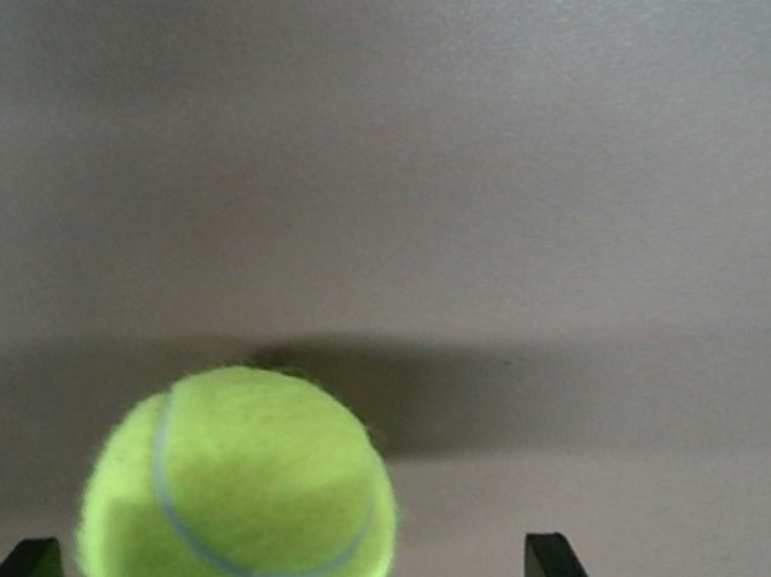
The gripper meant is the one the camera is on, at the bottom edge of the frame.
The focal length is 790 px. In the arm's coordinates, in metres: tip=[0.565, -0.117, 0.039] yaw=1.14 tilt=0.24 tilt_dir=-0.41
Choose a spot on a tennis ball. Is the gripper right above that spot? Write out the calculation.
Tennis ball: pixel (235, 537)
Spot straight below the gripper: (295, 551)
Gap right in the picture ~ -0.010 m
Gap up in the picture ~ 0.017 m
Picture right, in the arm's axes = (cos(yaw), sin(yaw)) = (cos(1.14), sin(1.14)) = (0.418, 0.909)
Picture up, in the arm's axes = (-sin(yaw), cos(yaw)) = (-0.909, 0.418)
Move = gap right * picture right + gap up * picture up = -0.010 * (0.418, 0.909) + 0.017 * (-0.909, 0.418) = (-0.020, -0.002) m
Target = tip + move = (0.565, -0.117) + (-0.020, -0.002) = (0.545, -0.119) m
Distance to move = sqrt((-0.020)**2 + (-0.002)**2) = 0.02010 m
Lined up (within 0.02 m)? 0.02010 >= 0.02, so no
